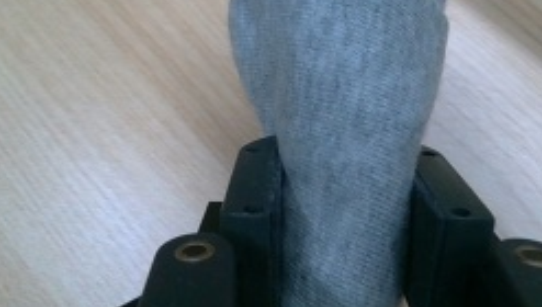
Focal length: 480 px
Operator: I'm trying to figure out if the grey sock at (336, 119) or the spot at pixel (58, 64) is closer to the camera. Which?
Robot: the grey sock at (336, 119)
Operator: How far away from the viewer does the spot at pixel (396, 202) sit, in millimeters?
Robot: 83 millimeters
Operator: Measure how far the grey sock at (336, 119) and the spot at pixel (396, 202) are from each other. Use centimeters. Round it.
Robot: 2 centimeters
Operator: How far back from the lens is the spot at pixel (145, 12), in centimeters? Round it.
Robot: 16 centimeters
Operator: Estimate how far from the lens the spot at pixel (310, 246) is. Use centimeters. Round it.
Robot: 8 centimeters
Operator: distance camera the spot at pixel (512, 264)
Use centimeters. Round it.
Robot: 7 centimeters
